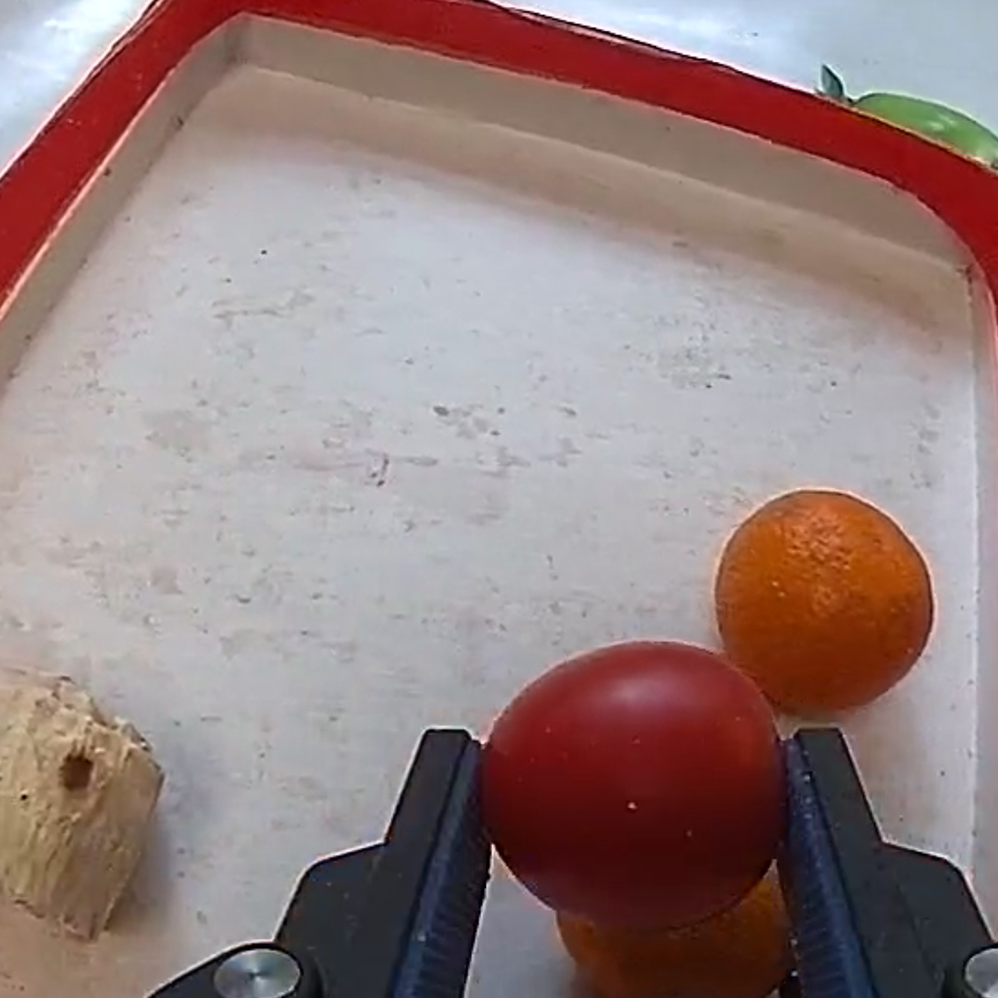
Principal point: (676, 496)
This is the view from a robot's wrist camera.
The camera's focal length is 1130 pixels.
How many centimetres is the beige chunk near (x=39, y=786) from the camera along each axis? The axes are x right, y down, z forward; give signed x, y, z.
(-7.2, 3.9, 12.2)
